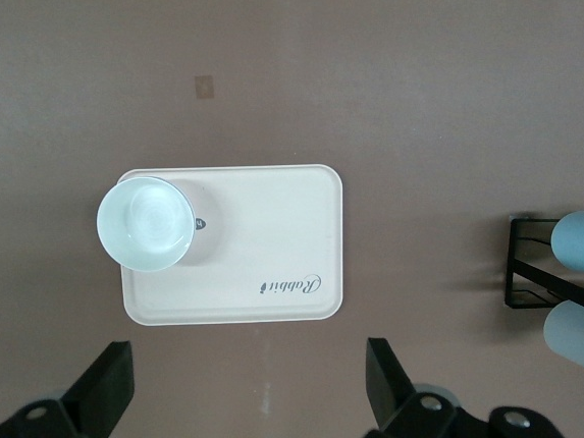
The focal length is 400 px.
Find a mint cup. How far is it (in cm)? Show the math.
Pixel: (145, 216)
Edges: (97, 224), (195, 224)
Span in the image = 195 - 97 = 98 px
Actual span ≈ 12.0 cm
Depth = focal length · actual span / span in the image = 400 · 12.0 / 98 = 49.0 cm
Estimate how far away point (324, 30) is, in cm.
52.1
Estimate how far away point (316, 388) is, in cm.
58.7
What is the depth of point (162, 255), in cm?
52.4
